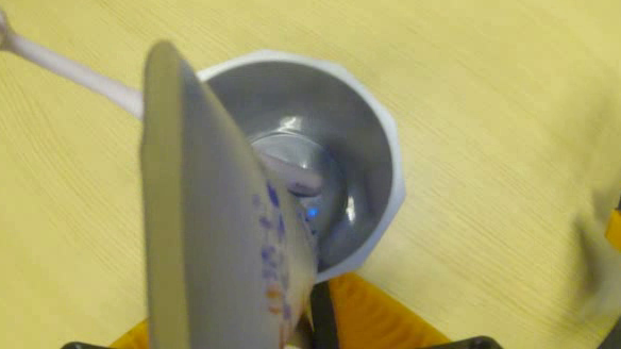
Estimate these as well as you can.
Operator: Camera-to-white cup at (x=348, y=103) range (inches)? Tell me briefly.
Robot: About 4.5 inches.
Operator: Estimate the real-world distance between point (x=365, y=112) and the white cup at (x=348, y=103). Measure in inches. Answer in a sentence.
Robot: It's about 0.3 inches.
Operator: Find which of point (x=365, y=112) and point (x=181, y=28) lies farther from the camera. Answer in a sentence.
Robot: Point (x=181, y=28) is more distant.
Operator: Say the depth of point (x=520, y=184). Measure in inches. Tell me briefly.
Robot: 8.8 inches or so.
